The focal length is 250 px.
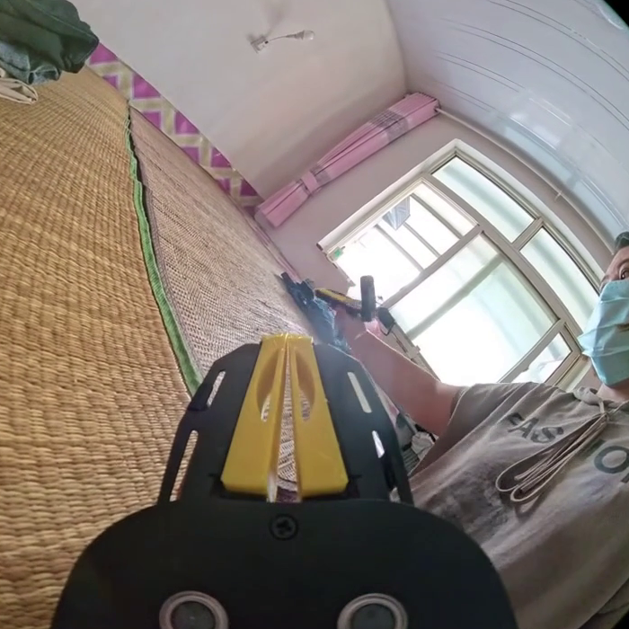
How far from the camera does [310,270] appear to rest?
242.3cm

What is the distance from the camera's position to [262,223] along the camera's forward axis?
9.046 ft

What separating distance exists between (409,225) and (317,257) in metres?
1.044

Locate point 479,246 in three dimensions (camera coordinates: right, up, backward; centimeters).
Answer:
(159.1, 67.0, -214.8)

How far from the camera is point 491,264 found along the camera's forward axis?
2079 millimetres

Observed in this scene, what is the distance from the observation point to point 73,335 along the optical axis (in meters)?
0.136

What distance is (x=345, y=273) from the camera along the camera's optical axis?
7.667 feet

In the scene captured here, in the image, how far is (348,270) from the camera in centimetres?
254.1

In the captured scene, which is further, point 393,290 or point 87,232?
point 393,290

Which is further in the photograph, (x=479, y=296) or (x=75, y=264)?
(x=479, y=296)

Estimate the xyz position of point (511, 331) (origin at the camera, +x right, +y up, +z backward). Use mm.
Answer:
(1796, -114, -1929)

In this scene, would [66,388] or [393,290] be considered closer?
[66,388]

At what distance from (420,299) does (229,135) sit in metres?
2.369

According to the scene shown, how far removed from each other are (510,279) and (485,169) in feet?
4.061

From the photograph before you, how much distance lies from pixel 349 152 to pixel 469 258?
1.604 meters

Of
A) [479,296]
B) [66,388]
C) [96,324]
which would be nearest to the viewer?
[66,388]

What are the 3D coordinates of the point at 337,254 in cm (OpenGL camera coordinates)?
(22.9, 59.0, -248.6)

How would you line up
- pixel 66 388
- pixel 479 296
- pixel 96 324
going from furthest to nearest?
1. pixel 479 296
2. pixel 96 324
3. pixel 66 388

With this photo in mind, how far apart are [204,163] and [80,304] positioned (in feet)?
8.409

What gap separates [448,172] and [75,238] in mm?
3255

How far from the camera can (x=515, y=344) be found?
1891mm

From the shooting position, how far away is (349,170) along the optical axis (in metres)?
2.576

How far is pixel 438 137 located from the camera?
7.565ft
